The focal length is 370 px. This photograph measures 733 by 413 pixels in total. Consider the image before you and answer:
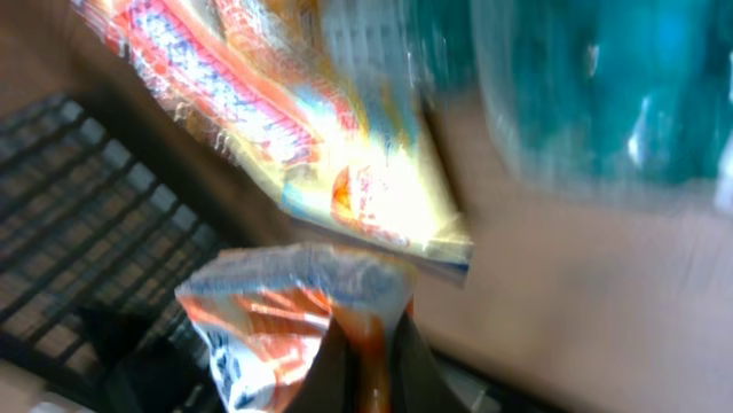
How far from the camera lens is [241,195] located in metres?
0.416

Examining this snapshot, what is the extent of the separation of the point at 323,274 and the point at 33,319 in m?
0.447

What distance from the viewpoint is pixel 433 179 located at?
5.71 inches

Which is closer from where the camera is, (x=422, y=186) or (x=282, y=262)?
(x=282, y=262)

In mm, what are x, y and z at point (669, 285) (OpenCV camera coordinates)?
(102, 27, 122)

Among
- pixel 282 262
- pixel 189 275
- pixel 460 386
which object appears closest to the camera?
pixel 282 262

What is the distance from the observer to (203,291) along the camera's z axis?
0.384ft

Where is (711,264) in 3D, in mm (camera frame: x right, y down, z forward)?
(101, 17, 107)

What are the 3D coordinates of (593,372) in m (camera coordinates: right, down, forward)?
(0.124, 0.090, 0.198)

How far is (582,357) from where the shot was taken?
19.4cm

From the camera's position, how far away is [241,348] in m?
0.117

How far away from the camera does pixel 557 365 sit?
0.219 m

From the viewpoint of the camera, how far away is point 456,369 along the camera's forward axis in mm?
342

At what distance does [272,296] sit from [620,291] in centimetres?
12.9

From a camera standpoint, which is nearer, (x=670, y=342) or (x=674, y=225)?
(x=674, y=225)

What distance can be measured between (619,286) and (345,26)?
133mm

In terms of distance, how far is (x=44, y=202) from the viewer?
1.266 feet

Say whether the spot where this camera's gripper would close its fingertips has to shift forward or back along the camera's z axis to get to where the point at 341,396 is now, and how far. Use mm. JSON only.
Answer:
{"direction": "back", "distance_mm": 39}

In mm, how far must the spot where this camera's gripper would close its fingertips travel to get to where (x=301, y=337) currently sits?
23

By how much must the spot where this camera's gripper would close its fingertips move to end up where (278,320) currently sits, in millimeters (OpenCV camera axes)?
(-24, -1, 14)

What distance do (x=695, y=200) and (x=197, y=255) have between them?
1.672 ft

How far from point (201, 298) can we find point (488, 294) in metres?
0.155

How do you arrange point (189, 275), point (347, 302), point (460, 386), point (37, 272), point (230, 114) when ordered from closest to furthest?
point (347, 302), point (230, 114), point (460, 386), point (37, 272), point (189, 275)

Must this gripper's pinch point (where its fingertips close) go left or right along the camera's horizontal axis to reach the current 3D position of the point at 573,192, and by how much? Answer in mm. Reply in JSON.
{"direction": "right", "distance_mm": 69}

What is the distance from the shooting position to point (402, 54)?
9.0cm

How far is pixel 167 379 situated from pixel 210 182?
249mm
